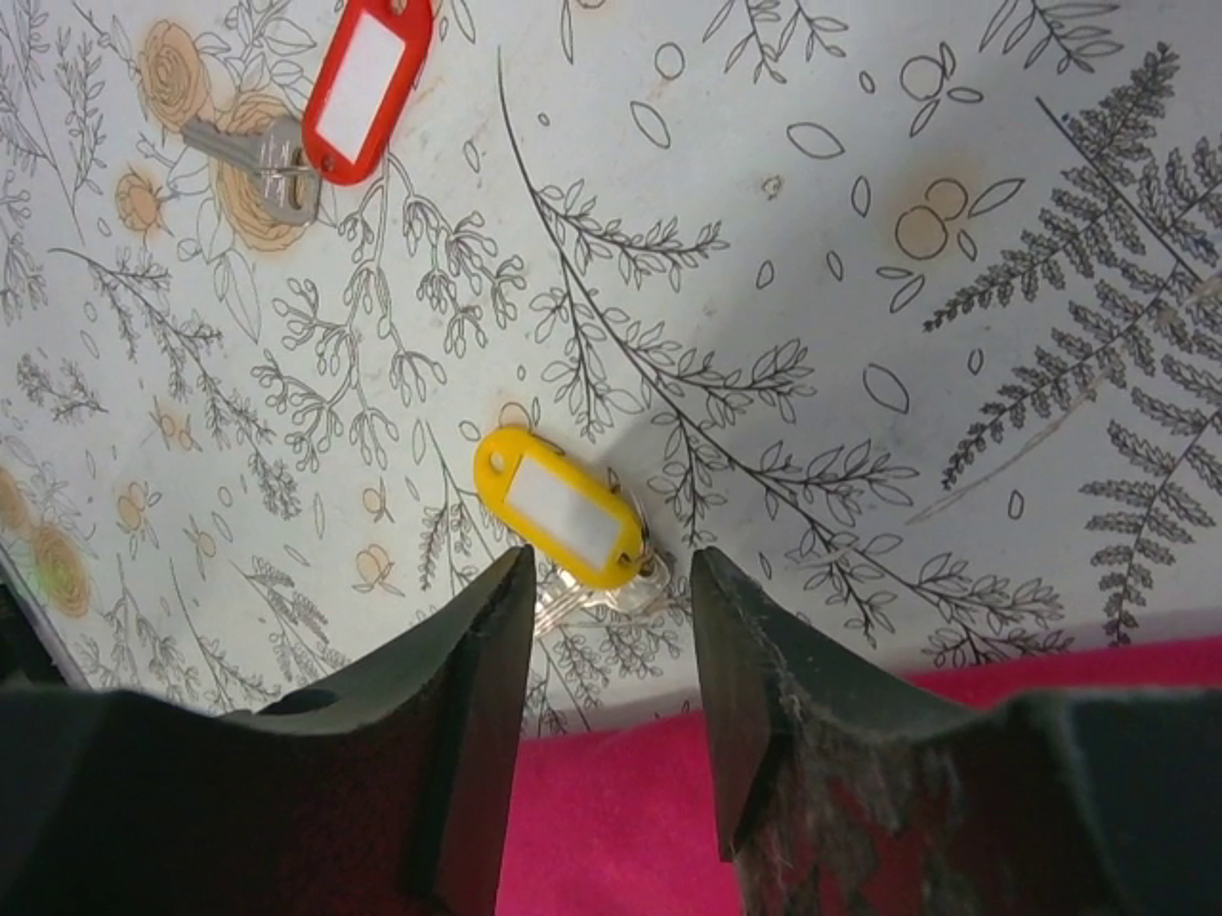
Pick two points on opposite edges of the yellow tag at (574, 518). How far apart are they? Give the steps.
Actual span ≈ 4.7 cm
Opposite edges: (480, 447), (639, 568)
Apparent span = √((639 - 480)² + (568 - 447)²) = 200 px
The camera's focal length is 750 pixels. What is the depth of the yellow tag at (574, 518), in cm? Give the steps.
Distance = focal length · actual span / apparent span = 750 · 4.7 / 200 = 17.6 cm
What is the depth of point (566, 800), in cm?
16.8
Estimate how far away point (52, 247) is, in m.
0.243
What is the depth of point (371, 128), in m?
0.169
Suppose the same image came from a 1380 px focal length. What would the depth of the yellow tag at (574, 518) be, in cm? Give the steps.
Distance = focal length · actual span / apparent span = 1380 · 4.7 / 200 = 32.4 cm
